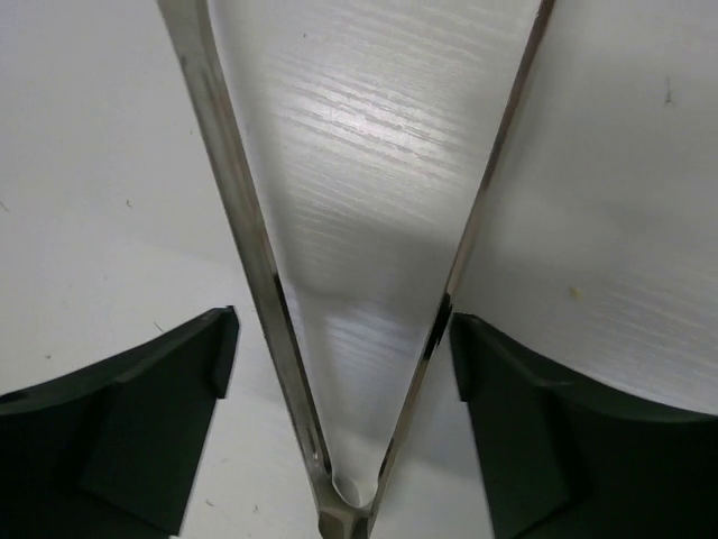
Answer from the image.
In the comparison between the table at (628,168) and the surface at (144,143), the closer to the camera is the table at (628,168).
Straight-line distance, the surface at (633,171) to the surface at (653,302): 4.2 cm.
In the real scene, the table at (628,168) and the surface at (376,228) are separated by 8.1 cm, point to point.
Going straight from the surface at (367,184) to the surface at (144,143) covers 9.2 cm.
